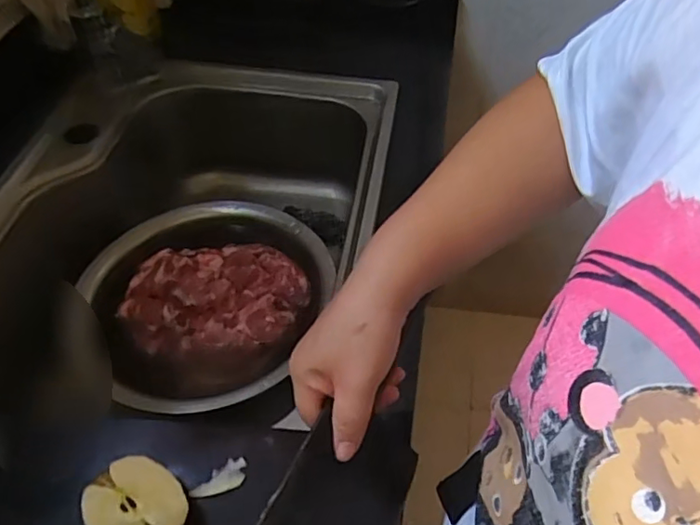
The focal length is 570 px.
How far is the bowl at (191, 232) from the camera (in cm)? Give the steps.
Edges: (76, 287), (335, 287)
Actual size ≈ 32.0 cm
Size in pixels = 335 − 76 = 259 px
Distance = focal length × actual size / size in pixels = 570 × 32.0 / 259 = 70.4 cm
